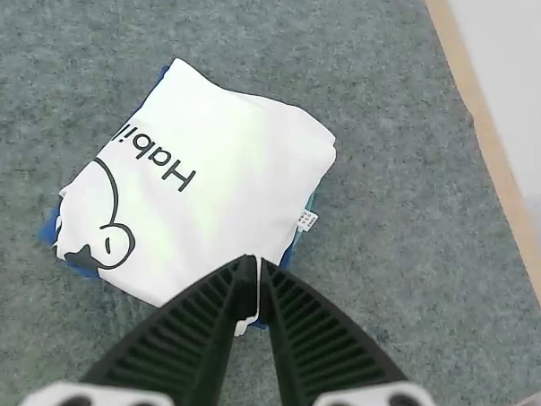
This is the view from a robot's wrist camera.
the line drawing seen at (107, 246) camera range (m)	0.25
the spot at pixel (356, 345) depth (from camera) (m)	0.09
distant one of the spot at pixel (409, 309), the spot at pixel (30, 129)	spot at pixel (409, 309)
